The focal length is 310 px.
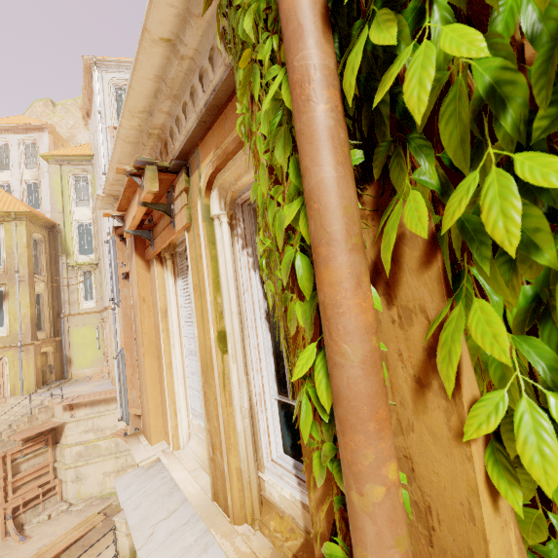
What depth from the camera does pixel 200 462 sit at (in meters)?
4.36

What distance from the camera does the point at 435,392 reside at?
92 centimetres

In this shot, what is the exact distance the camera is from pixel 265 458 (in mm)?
3077

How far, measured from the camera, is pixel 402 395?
3.34ft

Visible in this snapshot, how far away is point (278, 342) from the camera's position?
121 inches

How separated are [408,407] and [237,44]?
5.80ft

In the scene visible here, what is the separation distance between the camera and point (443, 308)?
2.90ft

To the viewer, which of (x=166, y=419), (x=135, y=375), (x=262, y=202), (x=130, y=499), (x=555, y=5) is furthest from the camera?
(x=135, y=375)

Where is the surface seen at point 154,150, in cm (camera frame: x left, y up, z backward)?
(160, 166, -398)

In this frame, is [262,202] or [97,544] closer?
[262,202]

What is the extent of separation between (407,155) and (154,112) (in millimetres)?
3299

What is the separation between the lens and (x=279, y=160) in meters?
1.18

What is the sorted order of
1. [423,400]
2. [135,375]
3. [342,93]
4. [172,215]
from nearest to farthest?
1. [423,400]
2. [342,93]
3. [172,215]
4. [135,375]

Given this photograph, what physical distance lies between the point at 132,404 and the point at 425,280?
6873 millimetres

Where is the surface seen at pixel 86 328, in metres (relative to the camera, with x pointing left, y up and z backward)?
(14.26, -3.65, -23.27)

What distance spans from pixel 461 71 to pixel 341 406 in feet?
3.01

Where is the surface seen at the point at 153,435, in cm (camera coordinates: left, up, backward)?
(209, -261, -528)

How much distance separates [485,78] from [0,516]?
21261 millimetres

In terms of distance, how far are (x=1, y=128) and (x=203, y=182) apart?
121 feet

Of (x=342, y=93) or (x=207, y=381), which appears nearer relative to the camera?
(x=342, y=93)

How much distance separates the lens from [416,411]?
38.6 inches

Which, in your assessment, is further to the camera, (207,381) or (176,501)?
(176,501)

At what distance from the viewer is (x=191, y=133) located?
306 cm
